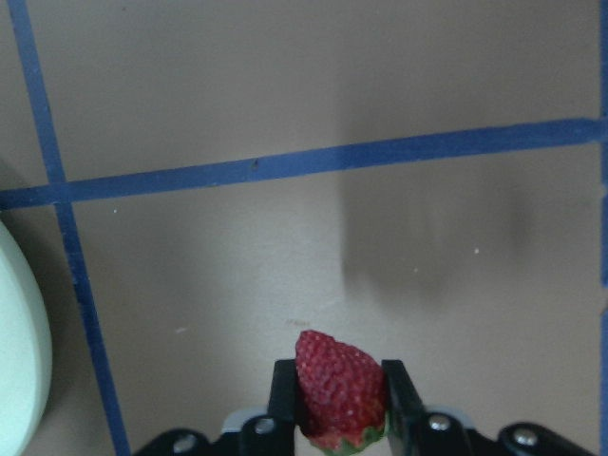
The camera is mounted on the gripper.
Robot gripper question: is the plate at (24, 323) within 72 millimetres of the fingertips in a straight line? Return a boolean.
False
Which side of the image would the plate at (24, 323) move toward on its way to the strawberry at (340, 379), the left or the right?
right
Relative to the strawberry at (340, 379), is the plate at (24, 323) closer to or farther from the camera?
farther
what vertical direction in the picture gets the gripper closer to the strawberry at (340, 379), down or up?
up
